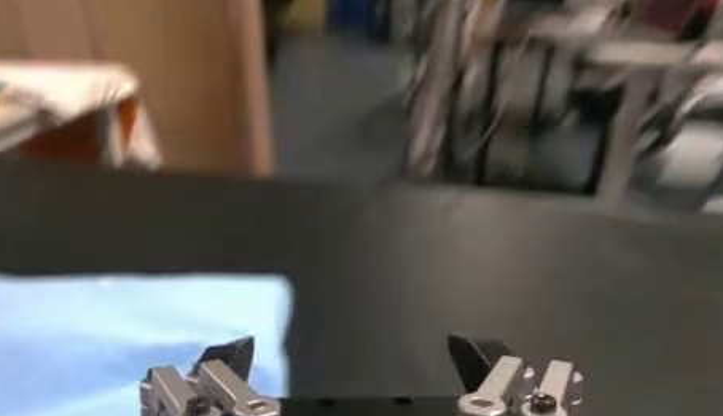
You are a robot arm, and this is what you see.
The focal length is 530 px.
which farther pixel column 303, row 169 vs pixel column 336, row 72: pixel column 336, row 72
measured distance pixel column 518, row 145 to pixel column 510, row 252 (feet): 9.4
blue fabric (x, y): column 54, row 376
